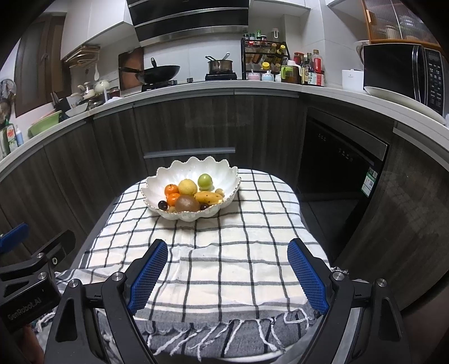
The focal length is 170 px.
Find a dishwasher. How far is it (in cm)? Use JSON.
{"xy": [337, 165], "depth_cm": 59.2}
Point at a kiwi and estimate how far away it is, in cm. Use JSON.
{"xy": [187, 203], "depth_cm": 42.2}
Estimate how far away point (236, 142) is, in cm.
97.9
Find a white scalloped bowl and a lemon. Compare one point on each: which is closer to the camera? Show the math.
White scalloped bowl: at (168, 175), depth: about 56.7 cm
Lemon: at (187, 187), depth: about 48.1 cm
Compare the depths: 48.1 < 56.7
Closer to the camera: lemon
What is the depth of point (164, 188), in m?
0.541
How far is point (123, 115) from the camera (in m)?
0.856
